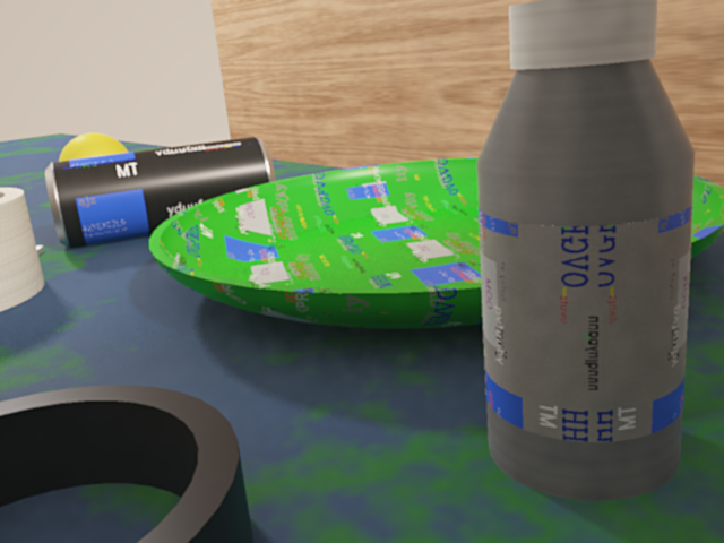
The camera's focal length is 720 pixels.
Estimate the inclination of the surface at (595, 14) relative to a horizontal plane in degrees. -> 90 degrees
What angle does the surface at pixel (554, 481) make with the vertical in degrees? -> 0 degrees
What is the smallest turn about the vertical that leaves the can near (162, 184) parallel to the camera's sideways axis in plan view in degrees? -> 21 degrees
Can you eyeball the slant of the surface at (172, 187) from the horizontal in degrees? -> 78 degrees
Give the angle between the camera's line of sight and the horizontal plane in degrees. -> 17 degrees
